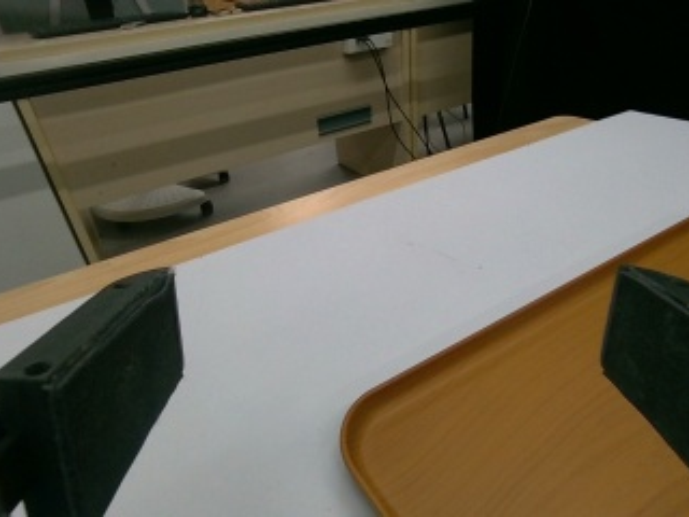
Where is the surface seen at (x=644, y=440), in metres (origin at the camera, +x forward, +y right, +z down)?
(0.210, 0.135, 0.082)

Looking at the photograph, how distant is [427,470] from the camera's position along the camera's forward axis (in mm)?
208

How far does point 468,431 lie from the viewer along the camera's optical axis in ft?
0.73

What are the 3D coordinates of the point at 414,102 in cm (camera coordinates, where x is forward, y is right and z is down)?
(163.6, 24.5, -54.8)

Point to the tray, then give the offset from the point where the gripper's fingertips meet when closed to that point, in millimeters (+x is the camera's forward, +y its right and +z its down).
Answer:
[530, 410], offset (117, 82, 69)

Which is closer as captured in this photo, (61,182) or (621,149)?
(621,149)

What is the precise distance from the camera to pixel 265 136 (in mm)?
1440

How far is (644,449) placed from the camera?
0.678ft

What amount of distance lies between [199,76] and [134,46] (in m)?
0.18

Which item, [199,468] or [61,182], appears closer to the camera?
[199,468]

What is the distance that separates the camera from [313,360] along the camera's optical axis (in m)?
0.28

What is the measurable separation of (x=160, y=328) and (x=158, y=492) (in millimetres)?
168

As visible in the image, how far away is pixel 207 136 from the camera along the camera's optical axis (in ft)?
4.42

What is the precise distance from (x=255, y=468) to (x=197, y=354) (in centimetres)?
9.6

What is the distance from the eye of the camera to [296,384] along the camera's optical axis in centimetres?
26.3

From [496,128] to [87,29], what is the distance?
3.997ft

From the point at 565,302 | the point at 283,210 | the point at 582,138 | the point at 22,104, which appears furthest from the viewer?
the point at 22,104

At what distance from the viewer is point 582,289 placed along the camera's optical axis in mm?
301
